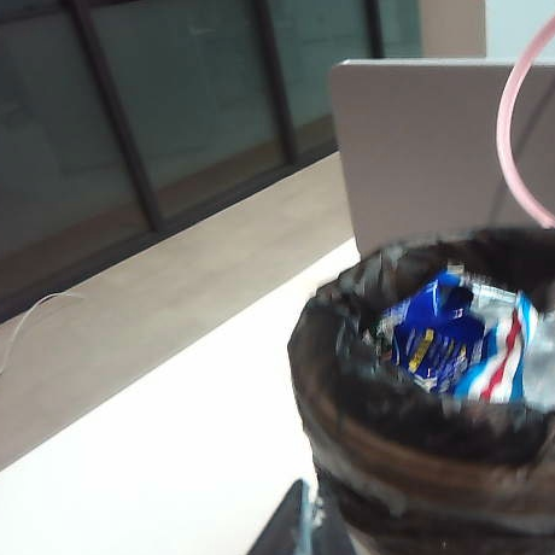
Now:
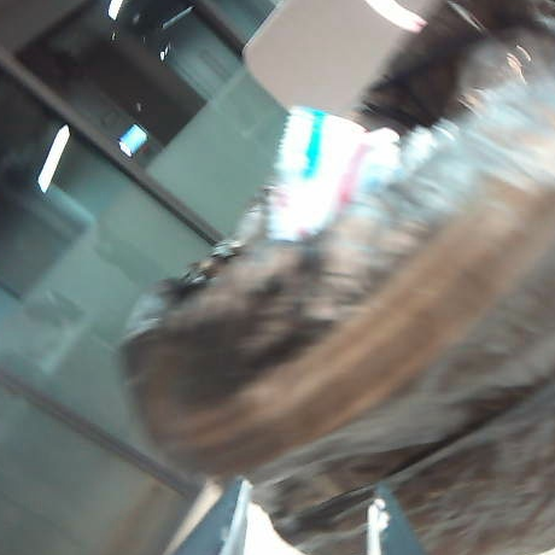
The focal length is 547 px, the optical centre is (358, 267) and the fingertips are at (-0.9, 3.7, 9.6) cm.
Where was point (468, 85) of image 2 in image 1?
out of view
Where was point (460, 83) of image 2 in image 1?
[553, 281]
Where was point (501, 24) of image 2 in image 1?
out of view
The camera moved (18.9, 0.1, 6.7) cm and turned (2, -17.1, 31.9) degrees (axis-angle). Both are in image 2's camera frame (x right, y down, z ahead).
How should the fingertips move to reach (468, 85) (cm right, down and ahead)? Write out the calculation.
In image 1: out of view, so can't triangulate
Depth ≈ 26.6 cm
Right of the camera = (x - centre x) · depth / focal length = (468 - 358) · 26.6 / 547 = 5.3 cm
Down from the camera = (y - centre y) · depth / focal length = (85 - 267) · 26.6 / 547 = -8.9 cm
Offset = (right, down, depth) - fingertips = (5.3, -8.9, 26.6) - (-0.9, 3.7, 9.6) = (6.2, -12.6, 17.0) cm
Between the fingers? no
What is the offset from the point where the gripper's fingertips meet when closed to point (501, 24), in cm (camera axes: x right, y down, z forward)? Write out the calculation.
In image 1: out of view, so can't triangulate
Depth ≈ 23.2 cm
Right of the camera = (x - centre x) · depth / focal length = (501 - 358) · 23.2 / 547 = 6.1 cm
Down from the camera = (y - centre y) · depth / focal length = (24 - 267) · 23.2 / 547 = -10.3 cm
Offset = (right, down, depth) - fingertips = (6.1, -10.3, 23.2) - (-0.9, 3.7, 9.6) = (7.0, -14.0, 13.6) cm
Between the fingers? no
